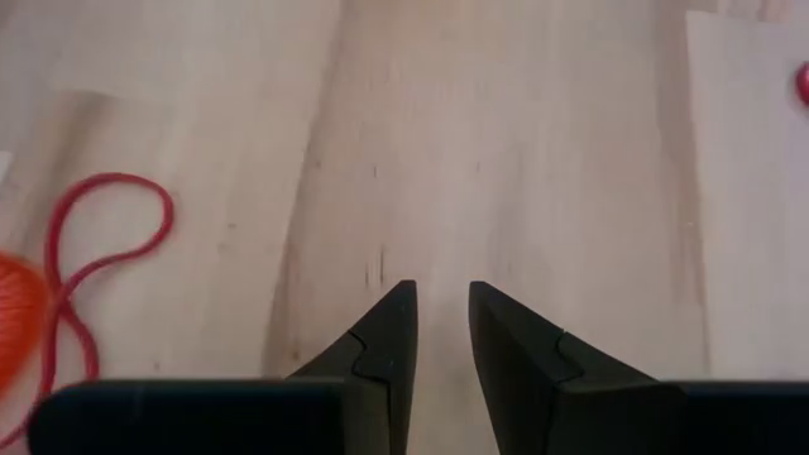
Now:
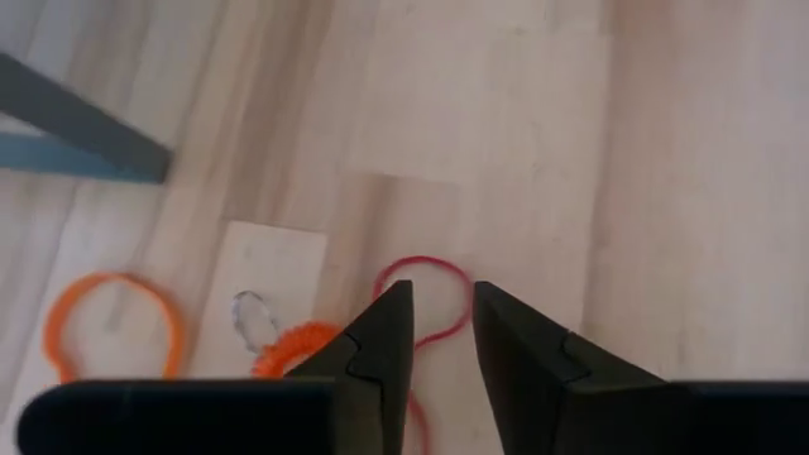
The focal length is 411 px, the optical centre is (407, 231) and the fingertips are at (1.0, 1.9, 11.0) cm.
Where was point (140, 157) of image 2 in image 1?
out of view
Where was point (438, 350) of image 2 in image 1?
[122, 272]
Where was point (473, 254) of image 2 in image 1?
[179, 176]
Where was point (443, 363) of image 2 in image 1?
[126, 285]
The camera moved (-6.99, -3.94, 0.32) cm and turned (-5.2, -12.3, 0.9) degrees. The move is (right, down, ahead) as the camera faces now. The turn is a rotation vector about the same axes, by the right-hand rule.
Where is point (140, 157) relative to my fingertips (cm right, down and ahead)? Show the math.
Match in image 1: out of view, so can't triangulate
Estimated depth ≈ 15.0 cm
Right of the camera ≈ -9.9 cm
Down from the camera ≈ -2.7 cm
Offset = (right, down, depth) − fingertips = (-9.9, -2.7, 15.0) − (1.0, 1.9, 11.0) = (-10.9, -4.6, 4.0) cm
Between the fingers? no
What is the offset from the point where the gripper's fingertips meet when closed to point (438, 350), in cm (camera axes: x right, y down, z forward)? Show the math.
Match in image 1: (122, 272)
Lens distortion: small
Corrected for the turn = (122, 272) rotated by (5.2, 12.3, -0.9) degrees = (239, 235)
Disparity in x = 239 − 438 = -199 px
Pixels from centre = 239 − 407 = -168 px
Depth = (focal length × move right − pixels from centre × move ahead) ÷ disparity = (411 × (-6.99) − (-168) × 0.32) ÷ (-199) = (-2872.89 − (-53.76)) ÷ (-199) = -2819.13 ÷ (-199) = 14.2 cm
Right of the camera = (x − centre x) × depth ÷ focal length = (438 − 407) × 14.2 ÷ 411 = 1.1 cm
Down from the camera = (y − centre y) × depth ÷ focal length = (350 − 231) × 14.2 ÷ 411 = 4.1 cm
Offset = (right, down, depth) − fingertips = (1.1, 4.1, 14.2) − (1.0, 1.9, 11.0) = (0.1, 2.2, 3.2) cm
Between the fingers? no
